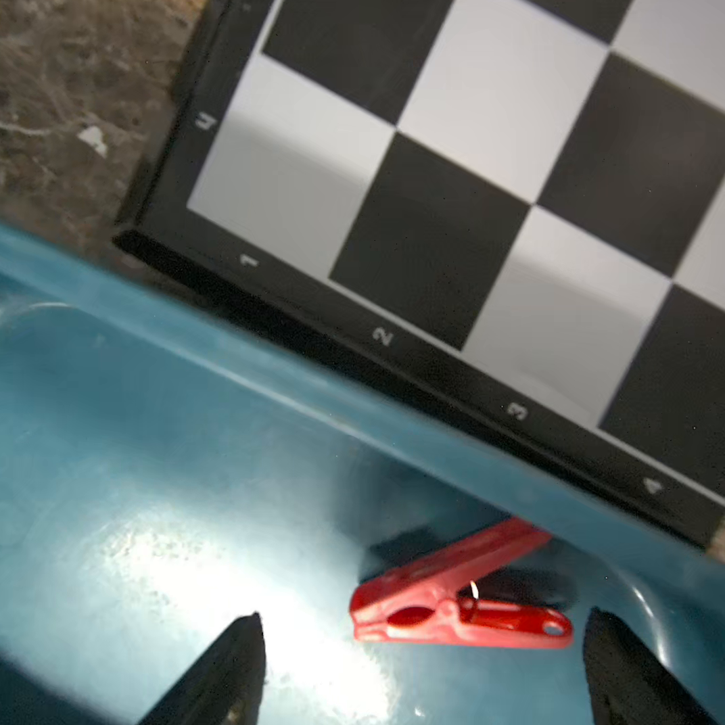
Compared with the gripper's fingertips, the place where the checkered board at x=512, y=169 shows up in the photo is higher.
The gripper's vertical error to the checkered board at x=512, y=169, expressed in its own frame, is 8.1 cm up.
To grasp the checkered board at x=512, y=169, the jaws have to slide right.
